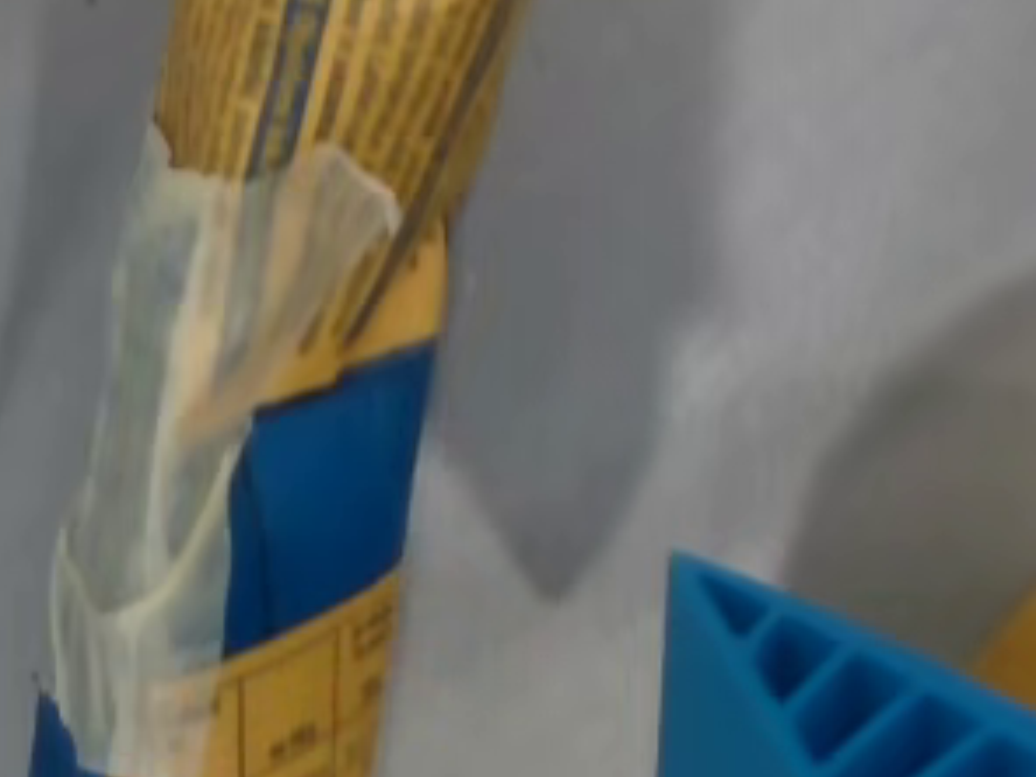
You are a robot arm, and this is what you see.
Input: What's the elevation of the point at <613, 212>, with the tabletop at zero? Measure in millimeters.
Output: 0 mm
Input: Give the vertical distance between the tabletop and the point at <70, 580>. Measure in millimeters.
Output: 22 mm
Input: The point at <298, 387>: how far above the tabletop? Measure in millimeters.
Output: 26 mm
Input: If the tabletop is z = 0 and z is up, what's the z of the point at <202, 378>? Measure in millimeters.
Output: 35 mm
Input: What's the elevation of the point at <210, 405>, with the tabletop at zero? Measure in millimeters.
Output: 34 mm
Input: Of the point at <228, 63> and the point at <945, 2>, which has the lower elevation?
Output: the point at <945, 2>
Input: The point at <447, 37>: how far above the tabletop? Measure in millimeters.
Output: 34 mm
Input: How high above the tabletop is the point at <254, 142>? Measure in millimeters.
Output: 35 mm
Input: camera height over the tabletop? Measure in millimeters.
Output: 206 mm
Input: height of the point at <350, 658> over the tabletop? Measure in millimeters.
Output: 20 mm
